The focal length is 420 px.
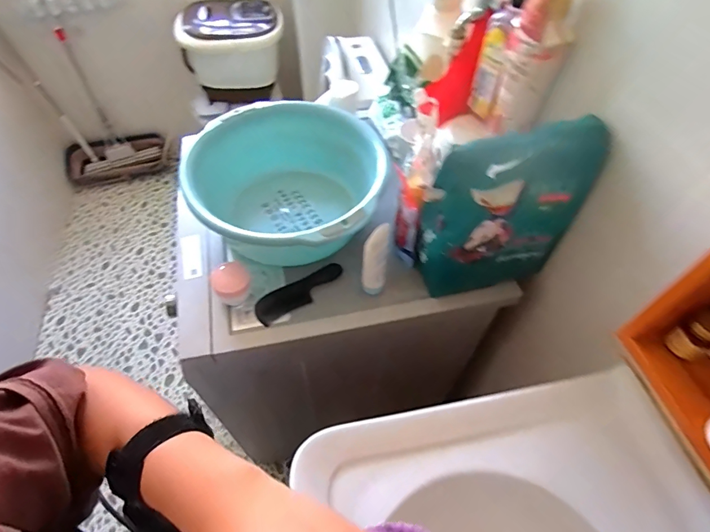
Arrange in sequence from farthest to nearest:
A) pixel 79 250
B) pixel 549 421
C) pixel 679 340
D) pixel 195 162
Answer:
1. pixel 79 250
2. pixel 195 162
3. pixel 549 421
4. pixel 679 340

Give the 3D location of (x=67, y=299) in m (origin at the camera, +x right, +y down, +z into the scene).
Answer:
(-1.138, 0.133, 1.568)

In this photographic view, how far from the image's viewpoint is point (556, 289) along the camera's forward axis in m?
0.929

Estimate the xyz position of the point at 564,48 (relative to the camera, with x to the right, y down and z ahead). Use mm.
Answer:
(273, -286, 570)

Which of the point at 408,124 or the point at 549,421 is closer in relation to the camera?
the point at 549,421

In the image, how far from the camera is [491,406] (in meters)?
0.577

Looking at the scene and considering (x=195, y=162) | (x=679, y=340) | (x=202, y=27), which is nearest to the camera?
(x=679, y=340)

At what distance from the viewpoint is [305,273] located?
74.8 centimetres

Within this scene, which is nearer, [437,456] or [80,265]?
[437,456]

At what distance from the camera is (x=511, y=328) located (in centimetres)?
96.9

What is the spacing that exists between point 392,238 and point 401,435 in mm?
345

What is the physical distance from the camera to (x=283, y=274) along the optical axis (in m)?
0.749

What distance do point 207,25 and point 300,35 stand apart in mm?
349

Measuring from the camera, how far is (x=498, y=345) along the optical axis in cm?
97.8

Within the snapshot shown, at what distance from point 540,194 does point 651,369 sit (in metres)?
0.265

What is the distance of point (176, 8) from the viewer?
1.615m

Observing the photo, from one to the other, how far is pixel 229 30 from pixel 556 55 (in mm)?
1308

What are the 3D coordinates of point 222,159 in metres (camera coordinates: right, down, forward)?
(-0.267, -0.214, 0.820)

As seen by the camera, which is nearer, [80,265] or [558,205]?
[558,205]

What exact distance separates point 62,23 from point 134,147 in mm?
546

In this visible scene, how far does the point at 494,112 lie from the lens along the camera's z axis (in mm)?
697

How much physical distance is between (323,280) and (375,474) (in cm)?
32.8

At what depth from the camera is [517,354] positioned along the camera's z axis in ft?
3.097
